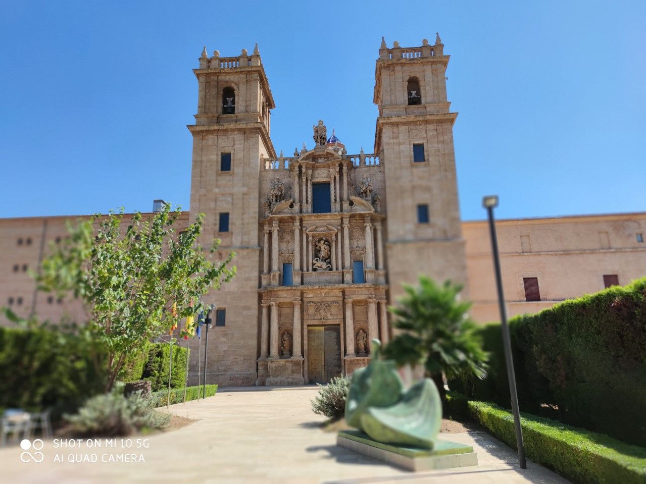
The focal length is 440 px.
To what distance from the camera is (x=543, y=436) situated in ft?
30.9

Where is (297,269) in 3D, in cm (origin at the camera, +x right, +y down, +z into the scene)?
(-66, 71, 1120)

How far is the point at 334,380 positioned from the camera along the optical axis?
30.4 ft

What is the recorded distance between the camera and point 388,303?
3.99 metres

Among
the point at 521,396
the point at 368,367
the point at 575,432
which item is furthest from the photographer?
the point at 521,396

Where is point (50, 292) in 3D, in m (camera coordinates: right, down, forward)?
(-2.25, 0.42, 3.61)

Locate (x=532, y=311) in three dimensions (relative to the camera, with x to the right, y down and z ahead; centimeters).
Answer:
(558, 186, 1171)

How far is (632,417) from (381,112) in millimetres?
9255

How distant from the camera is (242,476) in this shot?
362cm

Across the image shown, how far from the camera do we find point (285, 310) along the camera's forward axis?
15.6m

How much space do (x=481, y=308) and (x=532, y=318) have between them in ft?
31.2

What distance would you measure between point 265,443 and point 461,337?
217 cm

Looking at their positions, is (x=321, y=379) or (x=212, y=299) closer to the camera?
(x=321, y=379)

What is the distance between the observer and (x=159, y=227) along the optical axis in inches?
383

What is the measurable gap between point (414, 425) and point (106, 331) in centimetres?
450

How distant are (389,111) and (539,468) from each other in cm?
870

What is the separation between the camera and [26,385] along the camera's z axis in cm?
329

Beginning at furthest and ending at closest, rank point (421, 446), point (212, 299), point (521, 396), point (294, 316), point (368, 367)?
point (212, 299), point (294, 316), point (521, 396), point (368, 367), point (421, 446)

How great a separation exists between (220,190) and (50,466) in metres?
9.78

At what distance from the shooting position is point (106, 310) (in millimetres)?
6045

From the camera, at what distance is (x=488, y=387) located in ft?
30.6

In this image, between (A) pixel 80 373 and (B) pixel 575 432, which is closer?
(A) pixel 80 373

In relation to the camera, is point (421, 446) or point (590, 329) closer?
point (421, 446)
